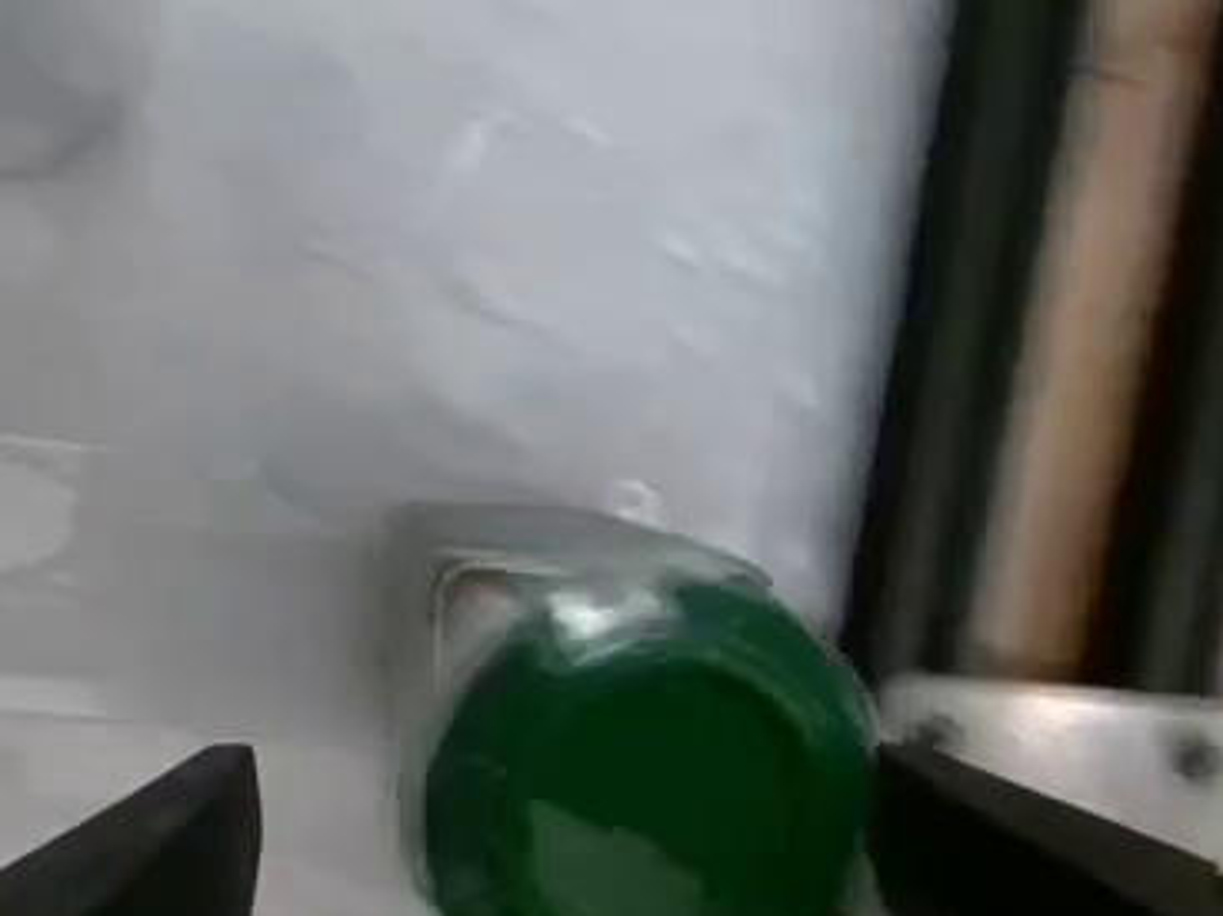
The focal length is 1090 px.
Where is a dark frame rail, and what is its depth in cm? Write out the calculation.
Pixel: (988, 334)
Edges: (897, 326), (1022, 349)
Size in pixels = √((1022 - 897)² + (349 - 326)²) = 127 px
Actual size ≈ 2.2 cm
Distance from the camera = focal length × actual size / size in pixels = 1090 × 2.2 / 127 = 18.9 cm
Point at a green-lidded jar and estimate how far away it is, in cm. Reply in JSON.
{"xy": [651, 817], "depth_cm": 10.0}
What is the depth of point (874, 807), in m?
0.105
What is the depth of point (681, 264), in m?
0.200
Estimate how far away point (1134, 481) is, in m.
0.212
